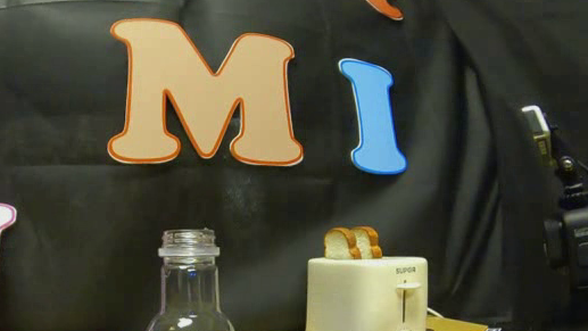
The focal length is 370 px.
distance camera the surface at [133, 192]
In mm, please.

The surface at [133, 192] lies at roughly 537 millimetres from the camera.

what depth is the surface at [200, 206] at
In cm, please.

The camera is separated from the surface at [200, 206] by 58.1 centimetres.

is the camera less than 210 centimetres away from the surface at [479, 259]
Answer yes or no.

yes

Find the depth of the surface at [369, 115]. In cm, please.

The distance between the lens and the surface at [369, 115] is 80.0 centimetres.

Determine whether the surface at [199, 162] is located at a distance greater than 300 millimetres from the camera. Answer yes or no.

yes

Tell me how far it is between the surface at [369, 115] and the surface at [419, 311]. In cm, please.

distance from the surface at [369, 115] to the surface at [419, 311] is roughly 48.7 centimetres

